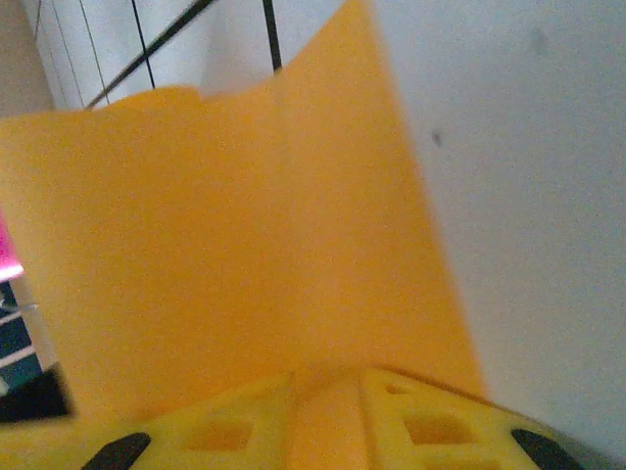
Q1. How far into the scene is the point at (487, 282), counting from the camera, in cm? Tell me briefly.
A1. Roughly 6.5 cm from the viewpoint.

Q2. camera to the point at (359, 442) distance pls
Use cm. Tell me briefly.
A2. Looks like 10.0 cm.

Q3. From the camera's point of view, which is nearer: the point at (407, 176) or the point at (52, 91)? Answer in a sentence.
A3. The point at (407, 176) is closest.

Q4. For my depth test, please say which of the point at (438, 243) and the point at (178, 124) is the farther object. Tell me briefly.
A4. The point at (178, 124), I'd say.

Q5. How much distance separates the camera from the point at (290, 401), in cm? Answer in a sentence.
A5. The camera is 8.4 cm from the point at (290, 401).

